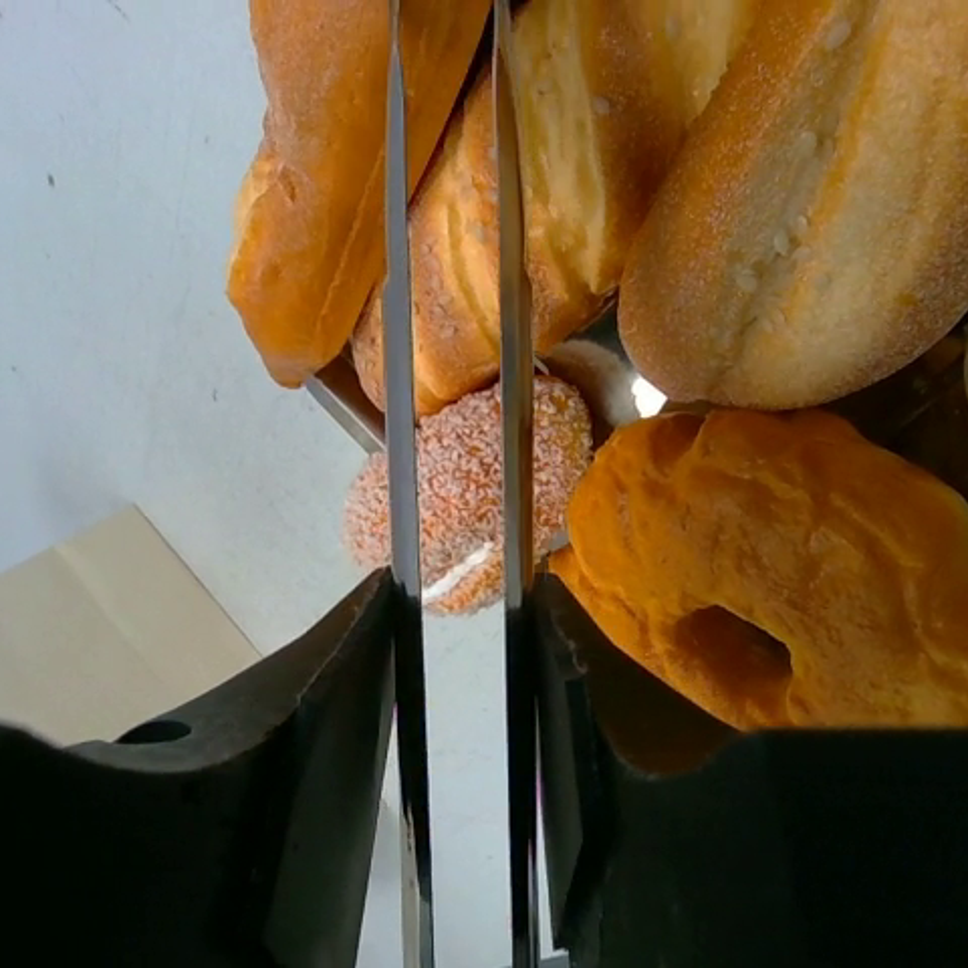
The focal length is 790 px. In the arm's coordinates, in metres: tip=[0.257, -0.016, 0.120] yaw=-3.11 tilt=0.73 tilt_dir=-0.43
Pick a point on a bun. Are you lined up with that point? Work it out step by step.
Bun: pixel (884, 152)
Going straight down, the gripper lands at: (659, 438)
Error right in the picture ~ 0.041 m
Error up in the picture ~ 0.074 m
Picture right, in the arm's axes = (cos(yaw), sin(yaw)) = (cos(-3.11), sin(-3.11)) = (-1.000, -0.032)
Picture up, in the arm's axes = (-sin(yaw), cos(yaw)) = (0.032, -1.000)
Move = error right * picture right + error up * picture up = 0.041 * (-1.000, -0.032) + 0.074 * (0.032, -1.000) = (-0.039, -0.075) m
Target = tip + move = (0.257, -0.016) + (-0.039, -0.075) = (0.218, -0.091) m
Length of the move = sqrt((-0.039)**2 + (-0.075)**2) = 0.085 m
Lined up (within 0.02 m)? 0.085 >= 0.02, so no
